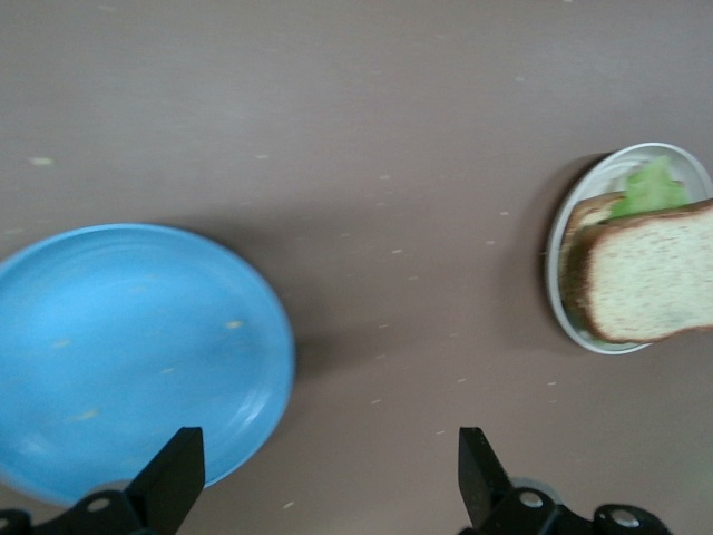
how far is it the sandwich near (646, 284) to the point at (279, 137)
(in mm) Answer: A straight line from the sandwich near (646, 284) to the point at (279, 137) would be 327 mm long.
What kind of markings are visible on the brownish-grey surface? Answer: Small, scattered pale flecks
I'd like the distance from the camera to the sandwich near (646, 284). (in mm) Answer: The distance between the lens and the sandwich near (646, 284) is 367 mm.
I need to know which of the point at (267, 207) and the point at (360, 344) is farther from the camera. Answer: In terms of distance to the camera, between the point at (267, 207) and the point at (360, 344) the larger belongs to the point at (360, 344).
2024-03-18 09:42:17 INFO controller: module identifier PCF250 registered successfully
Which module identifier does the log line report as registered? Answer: The log line reports the module identifier PCF250.
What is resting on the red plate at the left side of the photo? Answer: The plate at the left is blue rather than red, and no food is resting on it.
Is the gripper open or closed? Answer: The gripper is open, with its two jaws spread well apart.
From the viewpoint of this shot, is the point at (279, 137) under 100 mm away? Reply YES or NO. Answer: NO
